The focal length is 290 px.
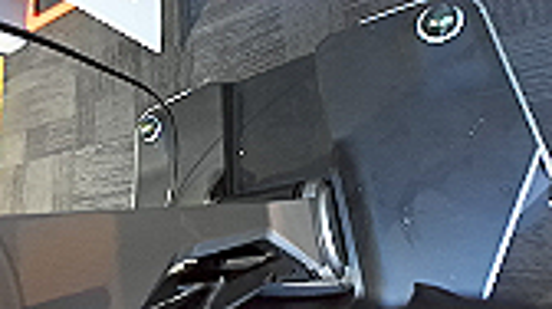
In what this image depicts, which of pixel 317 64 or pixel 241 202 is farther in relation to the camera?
pixel 317 64

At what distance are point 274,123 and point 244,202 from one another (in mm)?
187

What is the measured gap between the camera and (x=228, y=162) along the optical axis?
50.9cm

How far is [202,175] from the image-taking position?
51.8 cm

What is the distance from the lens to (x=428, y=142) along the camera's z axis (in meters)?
0.367

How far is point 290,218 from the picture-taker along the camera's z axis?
282 millimetres

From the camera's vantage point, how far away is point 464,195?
0.337 m

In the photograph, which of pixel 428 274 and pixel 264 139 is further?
pixel 264 139

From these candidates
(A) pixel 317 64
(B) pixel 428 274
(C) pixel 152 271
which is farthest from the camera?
(A) pixel 317 64

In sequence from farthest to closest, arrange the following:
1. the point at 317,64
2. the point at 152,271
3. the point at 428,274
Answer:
1. the point at 317,64
2. the point at 428,274
3. the point at 152,271

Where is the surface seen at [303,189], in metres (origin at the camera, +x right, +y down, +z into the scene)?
(0.043, 0.039, 0.348)

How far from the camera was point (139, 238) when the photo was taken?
5.45 inches

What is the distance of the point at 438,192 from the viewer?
350 mm

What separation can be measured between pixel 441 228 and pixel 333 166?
0.504ft

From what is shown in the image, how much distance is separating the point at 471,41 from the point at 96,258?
0.460m

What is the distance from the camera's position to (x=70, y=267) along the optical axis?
0.110 m

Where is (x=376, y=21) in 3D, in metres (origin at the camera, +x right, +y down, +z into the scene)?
(0.165, -0.207, 0.436)

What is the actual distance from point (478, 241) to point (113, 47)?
97.5cm

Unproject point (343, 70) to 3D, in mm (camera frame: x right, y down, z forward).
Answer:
(117, -134, 446)

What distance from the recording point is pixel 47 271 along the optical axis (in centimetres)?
10.3

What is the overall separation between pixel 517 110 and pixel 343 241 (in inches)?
10.07

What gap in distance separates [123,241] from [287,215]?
17.1 centimetres
